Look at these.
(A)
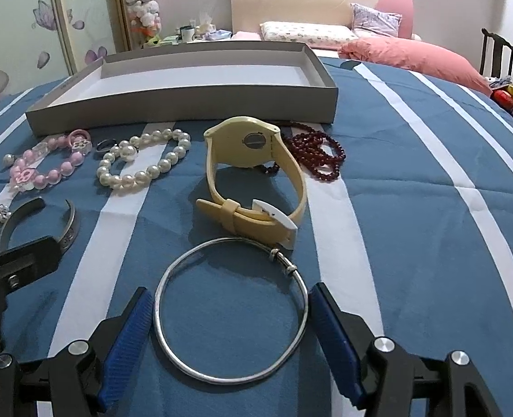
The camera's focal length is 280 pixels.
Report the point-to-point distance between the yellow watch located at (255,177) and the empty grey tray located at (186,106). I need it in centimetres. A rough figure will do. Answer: 10 cm
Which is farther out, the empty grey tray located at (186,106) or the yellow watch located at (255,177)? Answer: the empty grey tray
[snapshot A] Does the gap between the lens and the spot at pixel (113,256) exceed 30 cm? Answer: no
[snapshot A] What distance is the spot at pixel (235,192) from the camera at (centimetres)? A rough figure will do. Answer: 18 cm
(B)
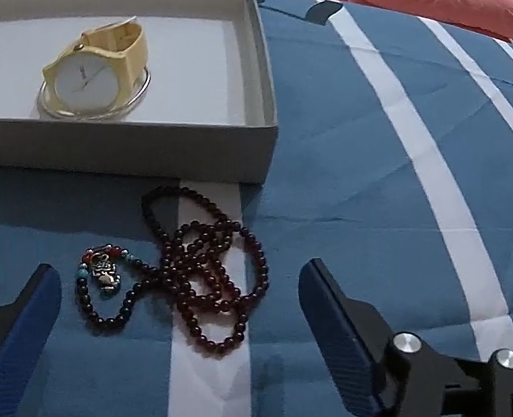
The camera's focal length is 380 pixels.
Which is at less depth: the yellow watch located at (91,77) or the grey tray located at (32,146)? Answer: the grey tray
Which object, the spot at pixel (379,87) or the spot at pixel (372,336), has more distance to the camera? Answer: the spot at pixel (379,87)
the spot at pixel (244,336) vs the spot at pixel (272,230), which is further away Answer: the spot at pixel (272,230)
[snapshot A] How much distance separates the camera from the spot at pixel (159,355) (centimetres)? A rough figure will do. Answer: 10 cm
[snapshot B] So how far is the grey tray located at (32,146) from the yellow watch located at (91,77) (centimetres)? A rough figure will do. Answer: 5 cm
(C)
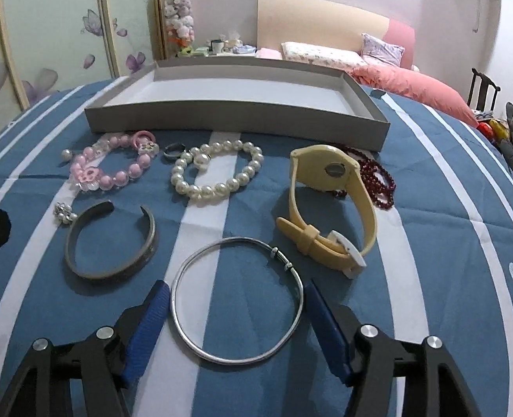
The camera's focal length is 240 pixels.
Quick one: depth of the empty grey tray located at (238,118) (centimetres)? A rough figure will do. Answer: 22 cm
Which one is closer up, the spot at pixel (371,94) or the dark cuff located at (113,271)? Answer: the dark cuff located at (113,271)
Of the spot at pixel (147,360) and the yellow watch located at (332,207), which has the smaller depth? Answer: the spot at pixel (147,360)
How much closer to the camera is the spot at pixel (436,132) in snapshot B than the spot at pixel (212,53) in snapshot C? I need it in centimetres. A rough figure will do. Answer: 143 cm
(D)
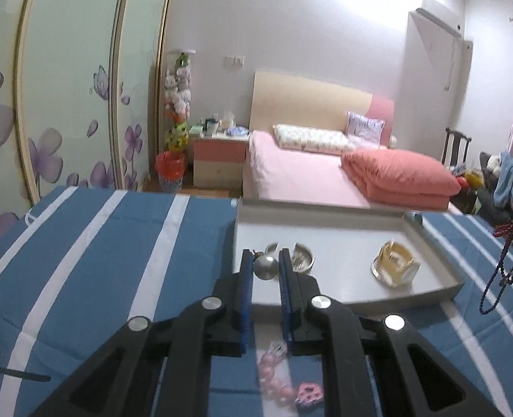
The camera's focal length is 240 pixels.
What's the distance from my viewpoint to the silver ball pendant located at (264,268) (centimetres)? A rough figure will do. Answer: 12 cm
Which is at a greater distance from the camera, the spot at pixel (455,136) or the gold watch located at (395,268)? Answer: the spot at pixel (455,136)
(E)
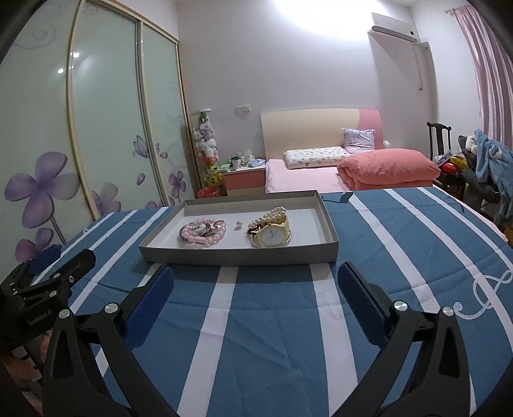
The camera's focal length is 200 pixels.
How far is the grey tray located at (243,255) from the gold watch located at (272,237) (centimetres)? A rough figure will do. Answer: 6 cm
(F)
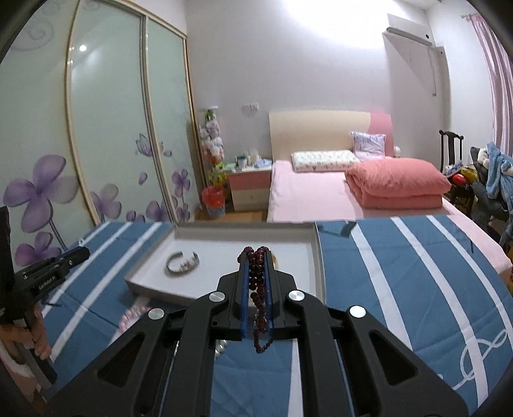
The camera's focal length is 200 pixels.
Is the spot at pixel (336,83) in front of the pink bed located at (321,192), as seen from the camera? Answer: no
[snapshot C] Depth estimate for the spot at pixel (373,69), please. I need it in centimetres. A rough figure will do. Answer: 104 cm
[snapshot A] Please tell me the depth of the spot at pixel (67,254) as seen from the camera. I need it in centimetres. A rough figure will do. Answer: 14 cm
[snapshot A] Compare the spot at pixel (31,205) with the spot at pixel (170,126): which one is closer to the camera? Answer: the spot at pixel (31,205)
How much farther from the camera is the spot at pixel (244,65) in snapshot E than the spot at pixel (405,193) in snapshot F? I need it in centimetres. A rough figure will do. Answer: 94 cm
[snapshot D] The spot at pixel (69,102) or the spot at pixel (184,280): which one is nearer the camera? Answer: the spot at pixel (184,280)
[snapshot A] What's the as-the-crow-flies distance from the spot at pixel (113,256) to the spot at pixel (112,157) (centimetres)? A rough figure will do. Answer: 9 cm
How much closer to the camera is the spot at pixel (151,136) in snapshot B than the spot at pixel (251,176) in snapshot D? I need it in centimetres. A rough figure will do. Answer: 136 cm
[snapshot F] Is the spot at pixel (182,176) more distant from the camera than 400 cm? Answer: no
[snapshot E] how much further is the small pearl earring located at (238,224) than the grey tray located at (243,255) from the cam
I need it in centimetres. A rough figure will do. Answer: 13 cm
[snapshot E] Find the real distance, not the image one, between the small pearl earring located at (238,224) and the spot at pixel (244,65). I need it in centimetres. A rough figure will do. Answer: 226 cm
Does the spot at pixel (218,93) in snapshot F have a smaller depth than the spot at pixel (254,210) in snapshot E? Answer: no
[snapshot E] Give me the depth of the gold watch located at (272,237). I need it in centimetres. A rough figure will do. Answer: 31 cm
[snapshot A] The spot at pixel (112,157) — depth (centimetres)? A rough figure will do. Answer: 20 cm
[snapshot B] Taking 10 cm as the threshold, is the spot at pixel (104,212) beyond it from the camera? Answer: yes
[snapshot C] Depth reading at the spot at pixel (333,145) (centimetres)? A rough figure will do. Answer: 22 cm
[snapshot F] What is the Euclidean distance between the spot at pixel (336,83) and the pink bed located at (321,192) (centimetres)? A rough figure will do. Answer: 144 cm
